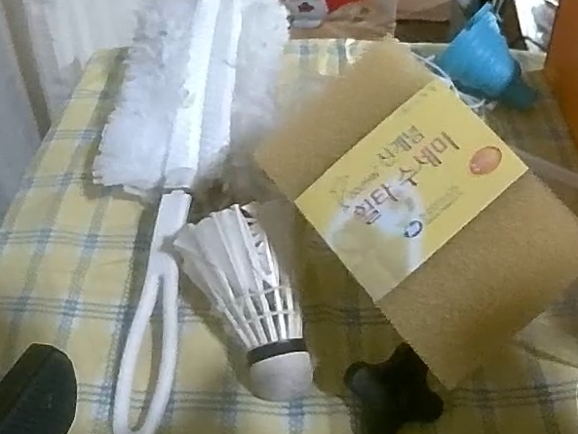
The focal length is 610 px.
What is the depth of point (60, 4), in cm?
41.8
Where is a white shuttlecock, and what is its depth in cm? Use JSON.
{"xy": [230, 257], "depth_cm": 25.3}
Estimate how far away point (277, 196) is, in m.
0.330
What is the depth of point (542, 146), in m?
0.382
